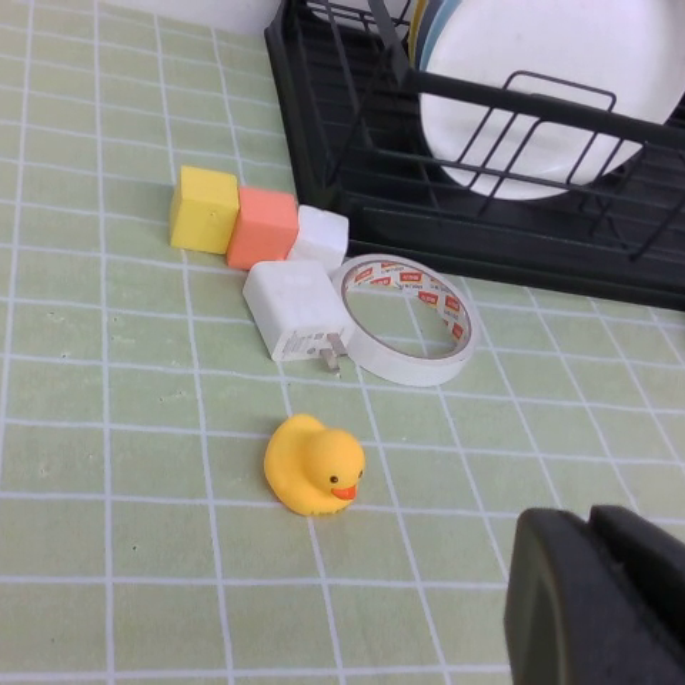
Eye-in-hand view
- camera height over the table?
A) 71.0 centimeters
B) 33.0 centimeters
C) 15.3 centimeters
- B
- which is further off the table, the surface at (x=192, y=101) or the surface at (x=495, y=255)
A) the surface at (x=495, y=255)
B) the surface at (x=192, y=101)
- A
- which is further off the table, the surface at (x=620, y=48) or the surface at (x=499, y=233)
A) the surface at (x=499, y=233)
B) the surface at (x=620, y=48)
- B
